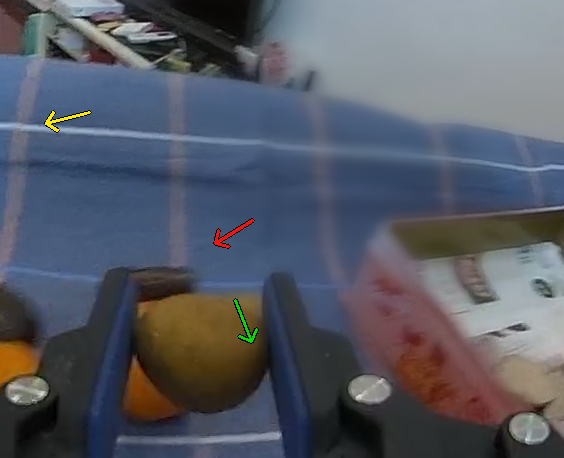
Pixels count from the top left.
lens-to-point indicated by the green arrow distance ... 11.0 centimeters
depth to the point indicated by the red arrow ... 28.6 centimeters
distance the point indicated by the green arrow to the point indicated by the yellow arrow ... 22.5 centimeters
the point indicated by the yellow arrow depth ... 27.7 centimeters
